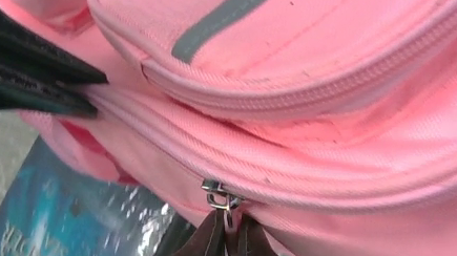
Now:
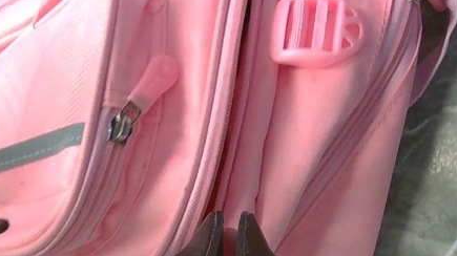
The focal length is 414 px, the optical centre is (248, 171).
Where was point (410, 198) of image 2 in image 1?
out of view
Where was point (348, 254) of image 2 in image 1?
out of view
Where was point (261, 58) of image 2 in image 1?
out of view
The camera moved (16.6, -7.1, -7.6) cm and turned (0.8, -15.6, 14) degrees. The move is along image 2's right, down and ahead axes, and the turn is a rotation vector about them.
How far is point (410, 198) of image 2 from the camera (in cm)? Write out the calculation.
Same point in image 1: out of view, so can't triangulate
Depth by eye: about 21.7 cm
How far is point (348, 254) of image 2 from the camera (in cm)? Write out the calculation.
Same point in image 1: out of view, so can't triangulate
Depth by eye: about 20.4 cm
